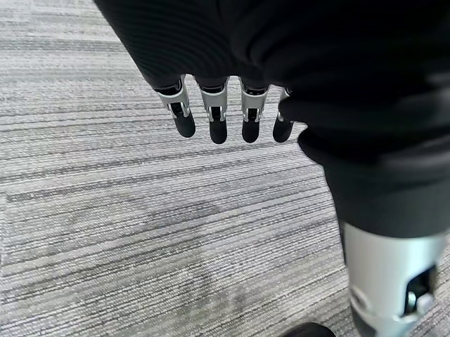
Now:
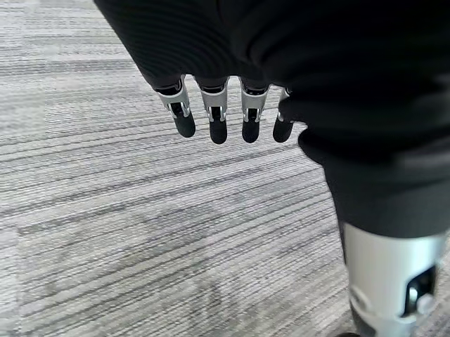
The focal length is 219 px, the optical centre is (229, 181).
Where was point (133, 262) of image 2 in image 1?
[114, 237]
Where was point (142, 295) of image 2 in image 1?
[118, 268]
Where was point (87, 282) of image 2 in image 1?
[67, 251]
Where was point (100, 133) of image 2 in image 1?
[96, 112]
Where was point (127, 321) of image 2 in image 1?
[101, 291]
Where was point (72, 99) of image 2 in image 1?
[73, 77]
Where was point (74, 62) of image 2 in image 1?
[79, 41]
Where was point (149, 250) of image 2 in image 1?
[130, 228]
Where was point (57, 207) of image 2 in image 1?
[46, 179]
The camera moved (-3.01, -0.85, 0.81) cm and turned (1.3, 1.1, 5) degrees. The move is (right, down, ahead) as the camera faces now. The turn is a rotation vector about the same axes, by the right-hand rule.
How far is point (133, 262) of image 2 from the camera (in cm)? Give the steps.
In image 1: (114, 237)
Lens distortion: small
Without the rotation = (114, 237) rotated by (-1.3, -1.1, -5) degrees = (113, 253)
Shift in x = 113 - 133 = -20 px
Pixels from centre = 113 - 229 = -116 px
Depth = (focal length * move right - pixels from centre * move ahead) / shift = (219 * (-3.01) - (-116) * 0.81) / (-20) = (-659.19 - (-93.96)) / (-20) = -565.23 / (-20) = 28.3 cm
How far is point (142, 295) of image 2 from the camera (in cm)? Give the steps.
In image 1: (118, 268)
Lens distortion: small
Without the rotation = (118, 268) rotated by (-1.3, -1.1, -5) degrees = (120, 284)
Shift in x = 120 - 142 = -22 px
Pixels from centre = 120 - 229 = -109 px
Depth = (focal length * move right - pixels from centre * move ahead) / shift = (219 * (-3.01) - (-109) * 0.81) / (-22) = (-659.19 - (-88.29)) / (-22) = -570.9 / (-22) = 25.9 cm
